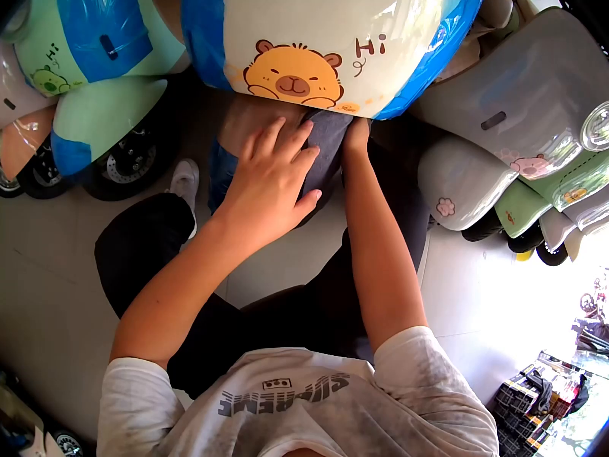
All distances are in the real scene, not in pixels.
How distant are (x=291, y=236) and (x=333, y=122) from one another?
2.283ft

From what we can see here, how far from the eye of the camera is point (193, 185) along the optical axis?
2.360ft

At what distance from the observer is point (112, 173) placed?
0.517m

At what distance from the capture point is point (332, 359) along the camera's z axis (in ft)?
1.180

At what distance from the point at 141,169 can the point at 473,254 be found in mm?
1494

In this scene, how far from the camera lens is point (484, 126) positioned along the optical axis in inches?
12.75

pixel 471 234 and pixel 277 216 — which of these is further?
pixel 471 234

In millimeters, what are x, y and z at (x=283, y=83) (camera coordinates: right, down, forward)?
(-23, -165, 229)

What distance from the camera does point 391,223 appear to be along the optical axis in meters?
0.337

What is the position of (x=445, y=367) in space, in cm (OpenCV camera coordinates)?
(16.5, 16.0, 20.0)

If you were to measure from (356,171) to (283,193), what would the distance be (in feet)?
0.558

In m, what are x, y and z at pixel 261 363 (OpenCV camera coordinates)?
(-0.072, 0.227, 0.342)

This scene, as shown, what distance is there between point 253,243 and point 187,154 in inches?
25.37

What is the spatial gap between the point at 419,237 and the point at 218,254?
363 mm

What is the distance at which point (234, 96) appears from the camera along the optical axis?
13.12 inches

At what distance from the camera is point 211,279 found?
9.20 inches

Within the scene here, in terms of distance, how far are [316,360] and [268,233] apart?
0.247m

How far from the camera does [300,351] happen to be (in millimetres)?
374

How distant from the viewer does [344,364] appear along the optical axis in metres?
0.344
